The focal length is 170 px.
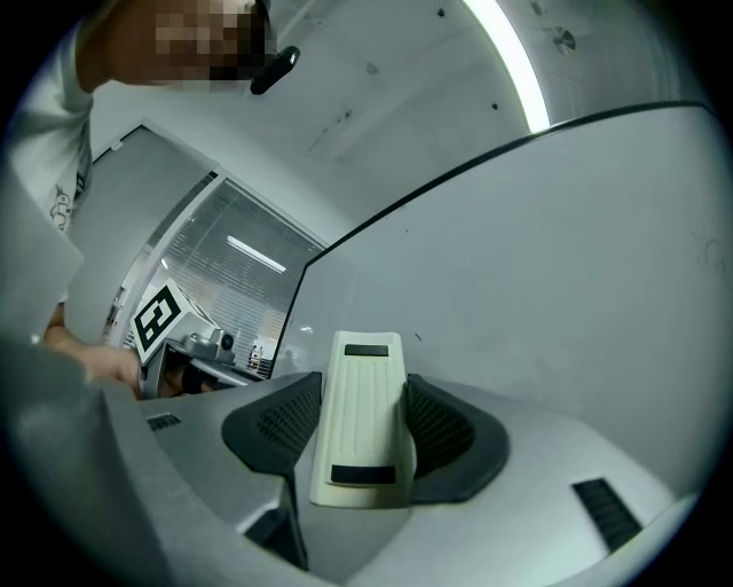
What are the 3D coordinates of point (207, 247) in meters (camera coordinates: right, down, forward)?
(-0.981, -0.272, 0.825)

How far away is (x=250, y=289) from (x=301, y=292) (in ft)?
2.516

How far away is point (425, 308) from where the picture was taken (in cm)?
18.2

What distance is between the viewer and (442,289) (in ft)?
0.583

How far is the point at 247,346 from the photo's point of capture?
0.933m

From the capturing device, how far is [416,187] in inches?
81.23

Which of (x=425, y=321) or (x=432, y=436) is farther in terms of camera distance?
(x=425, y=321)

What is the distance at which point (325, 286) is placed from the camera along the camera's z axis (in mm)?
387

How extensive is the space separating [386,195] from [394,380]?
2570mm

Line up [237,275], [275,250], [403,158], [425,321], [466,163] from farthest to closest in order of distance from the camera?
[403,158]
[275,250]
[237,275]
[466,163]
[425,321]

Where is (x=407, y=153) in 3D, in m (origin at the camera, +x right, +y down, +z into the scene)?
(0.473, -1.624, 1.687)

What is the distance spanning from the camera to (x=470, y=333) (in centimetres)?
13.8

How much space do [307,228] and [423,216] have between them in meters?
1.349

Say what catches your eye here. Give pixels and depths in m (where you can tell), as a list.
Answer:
- eraser [360, 419]: 0.081 m
- whiteboard [551, 265]

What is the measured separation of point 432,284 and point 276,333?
1.176 meters

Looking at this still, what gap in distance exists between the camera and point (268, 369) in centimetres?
99.7

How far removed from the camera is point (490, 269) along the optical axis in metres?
0.147

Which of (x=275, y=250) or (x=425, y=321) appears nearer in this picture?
(x=425, y=321)
